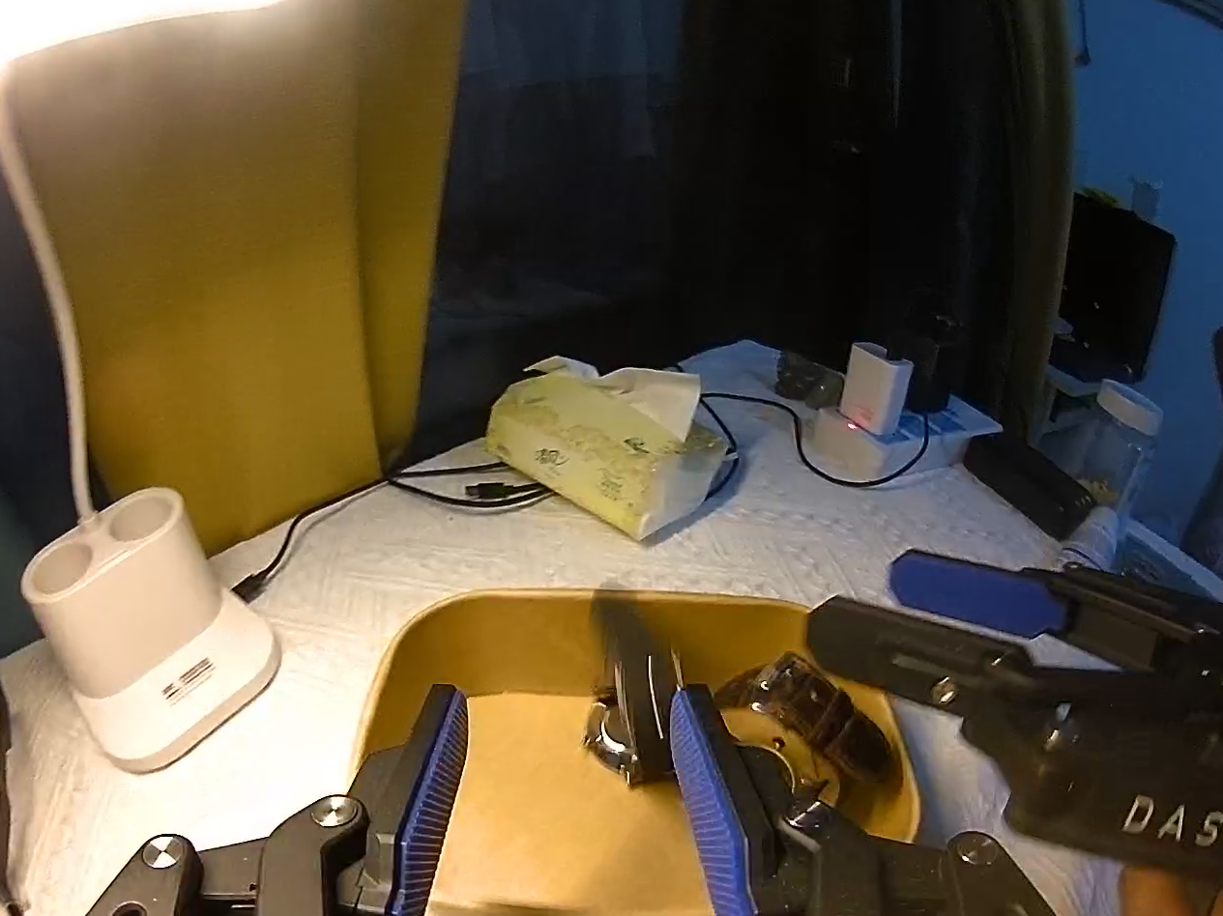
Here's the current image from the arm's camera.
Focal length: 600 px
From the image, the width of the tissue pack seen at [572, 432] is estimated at 0.07 metres.
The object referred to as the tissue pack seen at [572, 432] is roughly 0.13 metres long.
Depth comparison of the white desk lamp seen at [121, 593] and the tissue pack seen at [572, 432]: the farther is the tissue pack.
